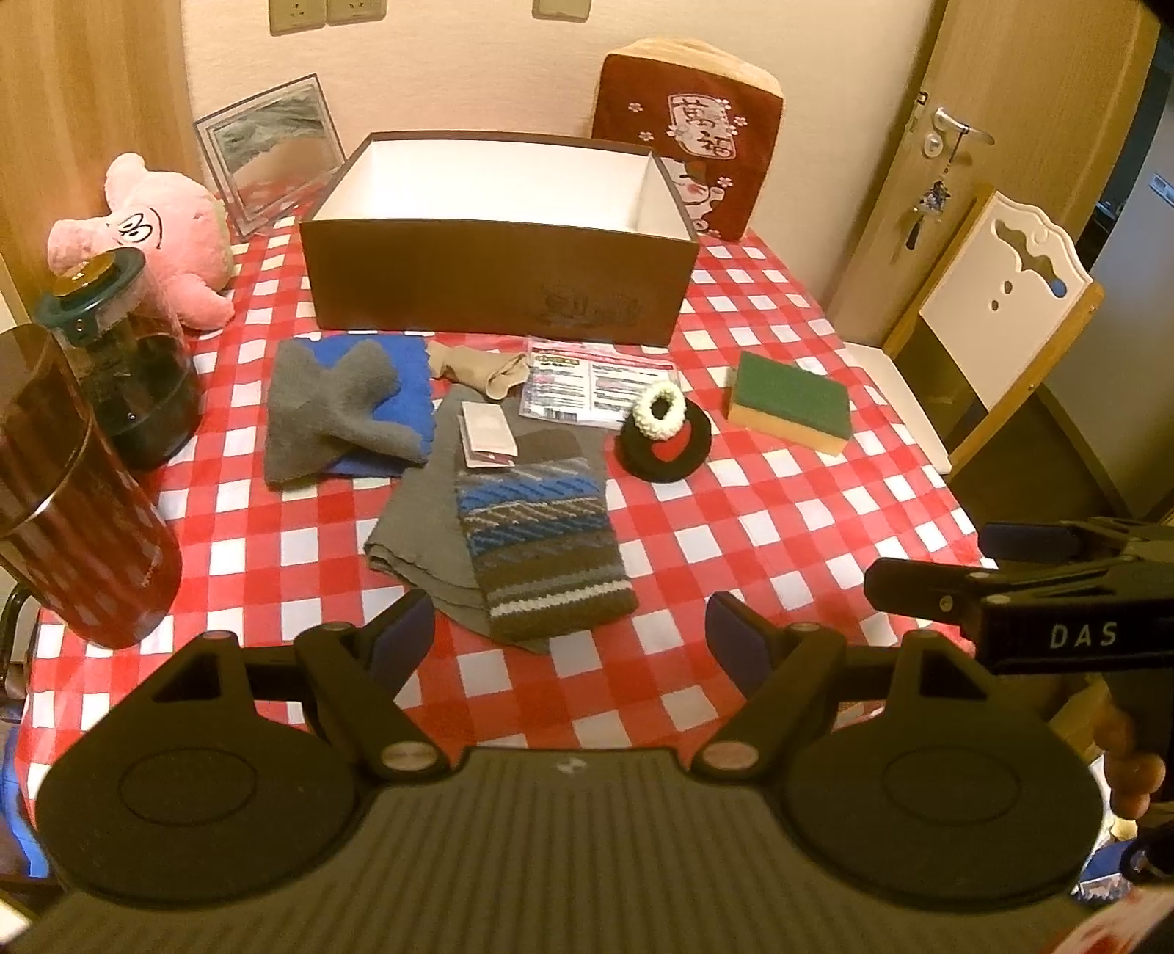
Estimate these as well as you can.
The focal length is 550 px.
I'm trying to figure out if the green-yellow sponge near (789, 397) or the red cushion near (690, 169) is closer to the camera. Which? The green-yellow sponge
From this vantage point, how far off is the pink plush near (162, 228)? Approx. 36.7 centimeters
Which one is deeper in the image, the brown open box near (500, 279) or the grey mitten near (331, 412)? The brown open box
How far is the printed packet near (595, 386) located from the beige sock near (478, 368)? Approx. 10.1 centimeters
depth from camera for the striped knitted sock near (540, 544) Approx. 33.1 centimeters
